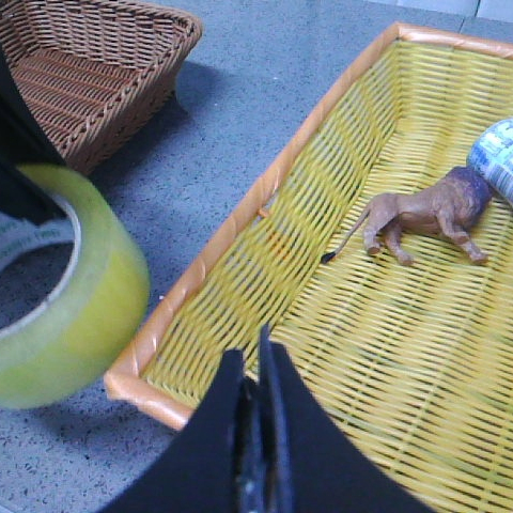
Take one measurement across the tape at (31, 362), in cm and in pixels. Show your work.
Actual span ≈ 11.2 cm
Edges: (28, 166), (28, 407)
Span in the image = 407 − 166 = 241 px
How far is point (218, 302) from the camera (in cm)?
29.8
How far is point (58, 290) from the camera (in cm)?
22.0
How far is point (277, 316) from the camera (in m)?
0.333
